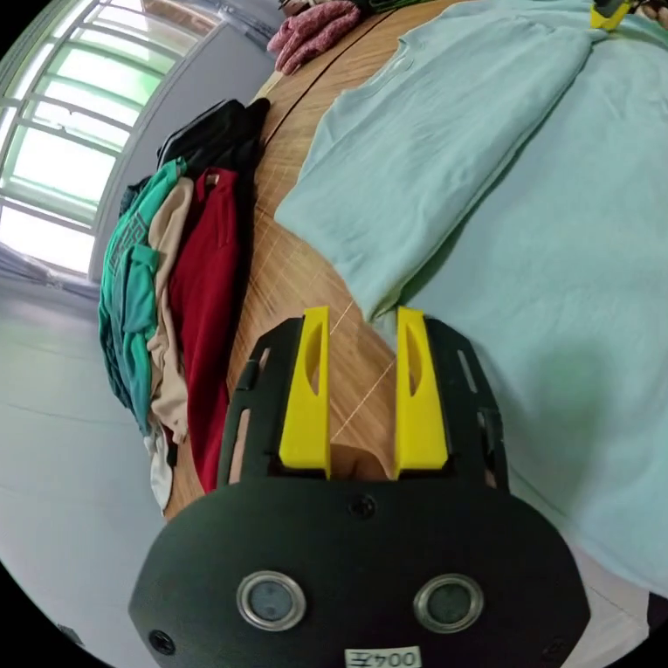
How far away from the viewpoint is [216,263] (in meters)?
0.47

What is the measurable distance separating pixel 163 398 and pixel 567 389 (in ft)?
2.76

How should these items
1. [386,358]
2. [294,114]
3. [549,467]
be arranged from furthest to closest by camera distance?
[294,114]
[386,358]
[549,467]

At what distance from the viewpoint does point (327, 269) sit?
314mm

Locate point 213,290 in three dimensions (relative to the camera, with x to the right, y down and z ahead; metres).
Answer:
(-0.239, -0.082, 0.454)

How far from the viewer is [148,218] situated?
50.2cm

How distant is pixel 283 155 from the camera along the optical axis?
1.672ft

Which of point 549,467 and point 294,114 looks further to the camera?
point 294,114

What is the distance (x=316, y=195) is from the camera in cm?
33.5

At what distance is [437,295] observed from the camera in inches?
7.50

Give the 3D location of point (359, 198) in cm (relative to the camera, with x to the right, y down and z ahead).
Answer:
(2.9, -16.8, 27.7)

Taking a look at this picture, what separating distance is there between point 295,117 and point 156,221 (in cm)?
47.6

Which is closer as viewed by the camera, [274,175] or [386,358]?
[386,358]

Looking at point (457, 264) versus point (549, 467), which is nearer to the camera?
point (549, 467)

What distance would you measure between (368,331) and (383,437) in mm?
105

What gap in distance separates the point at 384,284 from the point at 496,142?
6.83 inches

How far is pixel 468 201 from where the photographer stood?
0.17 meters

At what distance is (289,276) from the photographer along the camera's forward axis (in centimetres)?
37.4

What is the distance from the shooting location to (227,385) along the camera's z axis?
1.541 feet

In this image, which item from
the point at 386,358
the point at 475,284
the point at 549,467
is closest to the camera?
the point at 549,467

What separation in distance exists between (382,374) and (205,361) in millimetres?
372

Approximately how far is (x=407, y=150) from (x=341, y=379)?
28.3 cm

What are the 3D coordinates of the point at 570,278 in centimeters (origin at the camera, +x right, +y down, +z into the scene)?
(16.6, -3.7, 11.9)
